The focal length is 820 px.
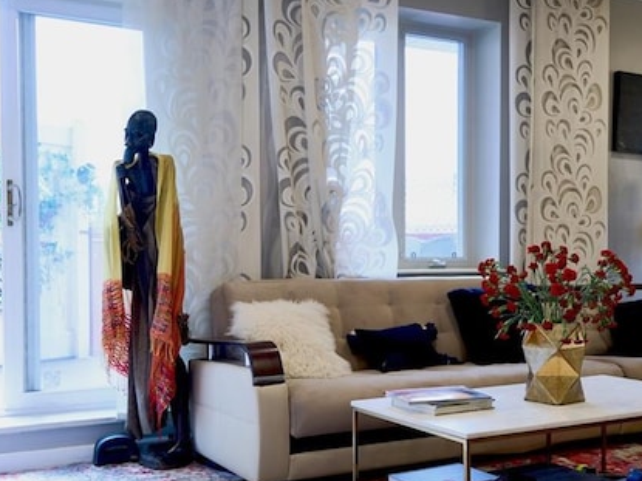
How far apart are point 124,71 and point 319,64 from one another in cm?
100

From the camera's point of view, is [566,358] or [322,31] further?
[322,31]

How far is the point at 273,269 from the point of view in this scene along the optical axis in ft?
14.1

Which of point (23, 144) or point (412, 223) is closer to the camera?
point (23, 144)

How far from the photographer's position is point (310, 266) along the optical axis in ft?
14.0

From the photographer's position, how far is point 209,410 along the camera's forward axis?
141 inches

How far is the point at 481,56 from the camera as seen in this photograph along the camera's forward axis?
17.0 ft

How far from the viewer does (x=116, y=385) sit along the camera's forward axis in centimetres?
387

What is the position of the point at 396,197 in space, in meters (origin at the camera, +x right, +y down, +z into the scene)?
(0.45, -0.25, 4.83)

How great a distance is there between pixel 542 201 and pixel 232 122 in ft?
6.72

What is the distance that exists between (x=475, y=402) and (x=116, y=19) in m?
2.68

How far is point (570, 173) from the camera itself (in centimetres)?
512

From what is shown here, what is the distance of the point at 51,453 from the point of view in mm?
3724

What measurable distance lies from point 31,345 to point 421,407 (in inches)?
84.6

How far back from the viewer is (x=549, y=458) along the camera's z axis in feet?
10.8

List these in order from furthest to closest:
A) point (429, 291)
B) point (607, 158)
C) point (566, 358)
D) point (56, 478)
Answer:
point (607, 158), point (429, 291), point (56, 478), point (566, 358)

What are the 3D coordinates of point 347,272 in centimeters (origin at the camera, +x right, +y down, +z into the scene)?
(14, 17, 435)

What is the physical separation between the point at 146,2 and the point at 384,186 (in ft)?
5.02

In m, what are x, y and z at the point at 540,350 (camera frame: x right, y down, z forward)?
(0.76, 0.38, 2.80)

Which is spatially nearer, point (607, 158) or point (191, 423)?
point (191, 423)

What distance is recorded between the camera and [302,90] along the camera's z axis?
14.1 feet

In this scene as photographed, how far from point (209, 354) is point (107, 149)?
1.16 meters

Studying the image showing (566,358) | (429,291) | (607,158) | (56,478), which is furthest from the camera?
(607,158)
